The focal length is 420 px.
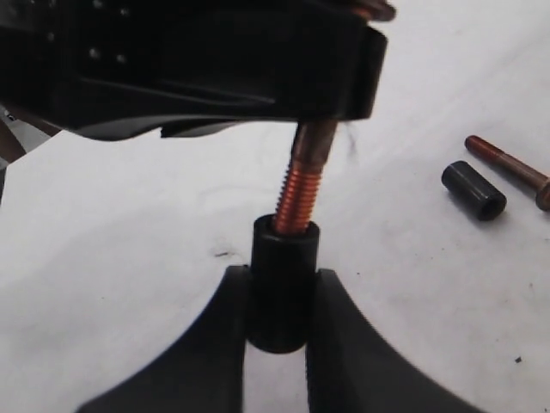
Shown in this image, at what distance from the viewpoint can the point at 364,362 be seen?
2.89 inches

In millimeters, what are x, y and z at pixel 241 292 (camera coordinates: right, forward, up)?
(-9, 99, -25)

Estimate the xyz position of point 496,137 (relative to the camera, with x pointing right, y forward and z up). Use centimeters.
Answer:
(13.6, 26.6, 3.2)

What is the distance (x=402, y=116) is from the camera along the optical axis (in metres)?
0.317

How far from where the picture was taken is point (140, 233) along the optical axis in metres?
0.340

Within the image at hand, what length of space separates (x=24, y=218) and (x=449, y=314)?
418 millimetres

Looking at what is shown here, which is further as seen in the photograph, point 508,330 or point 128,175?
point 128,175

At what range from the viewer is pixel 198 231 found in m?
0.314

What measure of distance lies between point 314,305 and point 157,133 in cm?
39.8

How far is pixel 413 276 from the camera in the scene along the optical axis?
0.220m

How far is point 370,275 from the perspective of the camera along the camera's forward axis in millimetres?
230

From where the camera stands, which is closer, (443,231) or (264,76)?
(264,76)

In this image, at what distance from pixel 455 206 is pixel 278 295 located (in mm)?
168

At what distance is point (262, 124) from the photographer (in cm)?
38.7

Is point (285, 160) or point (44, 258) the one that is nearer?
point (285, 160)

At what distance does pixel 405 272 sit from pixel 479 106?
0.462ft

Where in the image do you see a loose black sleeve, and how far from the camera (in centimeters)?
[473,190], 22.7 centimeters

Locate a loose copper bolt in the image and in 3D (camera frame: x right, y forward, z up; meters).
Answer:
(510,168), at (0.128, 0.235, 0.011)

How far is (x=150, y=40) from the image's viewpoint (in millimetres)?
83
